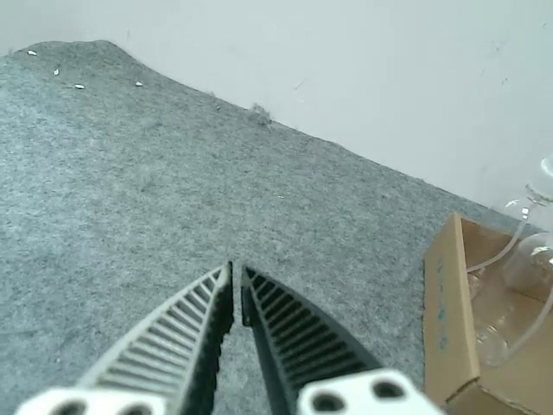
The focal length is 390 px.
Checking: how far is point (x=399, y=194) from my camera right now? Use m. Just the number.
0.474
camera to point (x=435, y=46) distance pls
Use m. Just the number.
0.444
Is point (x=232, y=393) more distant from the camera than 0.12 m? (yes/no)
Yes.
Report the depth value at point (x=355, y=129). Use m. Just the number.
0.535
